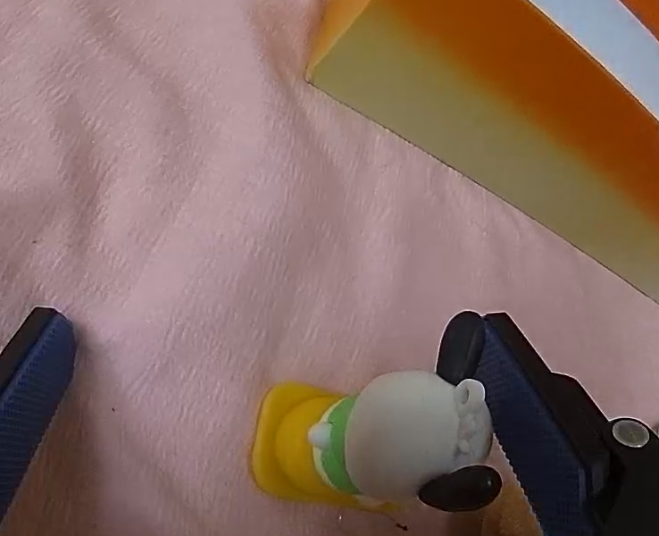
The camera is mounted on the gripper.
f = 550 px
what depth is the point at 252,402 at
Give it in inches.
4.8
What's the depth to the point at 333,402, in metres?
0.119
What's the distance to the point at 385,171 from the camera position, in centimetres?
16.4
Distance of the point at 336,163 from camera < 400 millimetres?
Yes
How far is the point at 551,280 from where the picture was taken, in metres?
0.192
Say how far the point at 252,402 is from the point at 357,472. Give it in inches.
1.3
